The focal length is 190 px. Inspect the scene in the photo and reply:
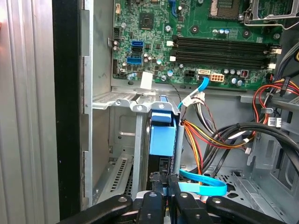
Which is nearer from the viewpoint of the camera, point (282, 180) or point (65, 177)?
point (65, 177)

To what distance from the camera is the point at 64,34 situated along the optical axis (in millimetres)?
130

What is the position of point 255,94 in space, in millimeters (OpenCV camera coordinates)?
(157, -30, 271)

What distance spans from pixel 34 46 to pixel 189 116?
0.944ft

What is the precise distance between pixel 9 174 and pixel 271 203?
456 millimetres

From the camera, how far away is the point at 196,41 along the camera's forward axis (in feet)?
0.889

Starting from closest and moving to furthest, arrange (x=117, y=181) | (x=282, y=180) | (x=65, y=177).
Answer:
(x=65, y=177) → (x=117, y=181) → (x=282, y=180)

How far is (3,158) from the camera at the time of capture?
0.349 meters

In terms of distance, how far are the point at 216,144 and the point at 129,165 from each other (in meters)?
0.138

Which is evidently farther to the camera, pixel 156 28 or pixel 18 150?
pixel 18 150

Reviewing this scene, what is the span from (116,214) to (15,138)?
33.7cm

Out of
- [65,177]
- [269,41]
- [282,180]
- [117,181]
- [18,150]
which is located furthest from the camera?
[18,150]

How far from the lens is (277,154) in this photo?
0.309m

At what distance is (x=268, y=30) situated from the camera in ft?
0.866

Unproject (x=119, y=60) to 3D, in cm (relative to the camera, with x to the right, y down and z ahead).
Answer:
(-4.6, -8.3, 28.5)

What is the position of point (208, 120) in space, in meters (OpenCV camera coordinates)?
(0.091, 0.010, 0.283)

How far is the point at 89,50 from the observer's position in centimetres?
13.8

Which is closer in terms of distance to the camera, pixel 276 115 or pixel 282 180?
pixel 276 115

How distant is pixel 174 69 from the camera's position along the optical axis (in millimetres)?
284

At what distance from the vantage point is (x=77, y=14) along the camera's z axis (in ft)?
0.418

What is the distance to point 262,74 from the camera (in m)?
0.281

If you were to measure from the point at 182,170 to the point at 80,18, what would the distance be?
0.188 m

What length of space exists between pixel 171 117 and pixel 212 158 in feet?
0.443
